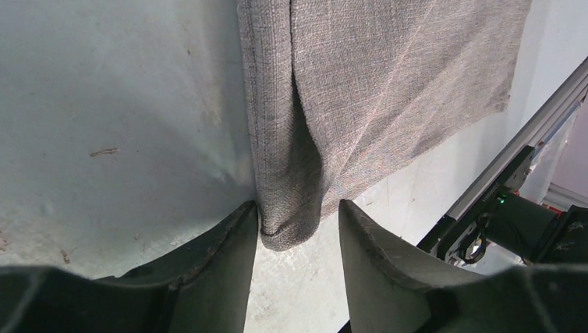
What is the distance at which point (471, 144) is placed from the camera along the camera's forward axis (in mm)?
302

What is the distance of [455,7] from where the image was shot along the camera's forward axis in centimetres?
18.6

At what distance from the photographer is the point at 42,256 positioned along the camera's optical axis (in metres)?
0.10

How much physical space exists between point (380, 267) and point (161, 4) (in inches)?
3.62

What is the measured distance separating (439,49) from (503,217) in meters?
0.27

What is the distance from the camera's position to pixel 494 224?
0.38 m

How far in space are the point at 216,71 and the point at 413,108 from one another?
0.13m

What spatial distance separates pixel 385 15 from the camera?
141 mm

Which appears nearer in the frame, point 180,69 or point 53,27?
point 53,27

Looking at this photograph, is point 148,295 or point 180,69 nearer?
point 148,295

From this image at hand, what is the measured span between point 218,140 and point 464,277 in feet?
0.30

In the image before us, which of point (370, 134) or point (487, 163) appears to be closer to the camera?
point (370, 134)

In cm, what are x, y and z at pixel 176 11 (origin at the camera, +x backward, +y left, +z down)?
(-9.9, 3.5, -4.6)

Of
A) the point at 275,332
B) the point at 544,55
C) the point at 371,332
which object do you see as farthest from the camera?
the point at 544,55

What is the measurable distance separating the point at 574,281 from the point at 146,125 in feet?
0.35

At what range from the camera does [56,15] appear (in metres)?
0.08

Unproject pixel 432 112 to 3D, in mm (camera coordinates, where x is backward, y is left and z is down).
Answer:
(-217, -90, -35)

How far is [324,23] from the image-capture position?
12.3cm

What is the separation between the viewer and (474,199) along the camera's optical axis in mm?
365

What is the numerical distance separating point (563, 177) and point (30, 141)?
810 millimetres

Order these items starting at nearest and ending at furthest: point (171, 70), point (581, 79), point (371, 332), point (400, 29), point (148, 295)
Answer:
point (148, 295), point (371, 332), point (171, 70), point (400, 29), point (581, 79)

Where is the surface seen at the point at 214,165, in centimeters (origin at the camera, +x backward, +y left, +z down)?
(-13.0, 3.1, 0.0)

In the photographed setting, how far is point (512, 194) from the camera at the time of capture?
0.39 meters
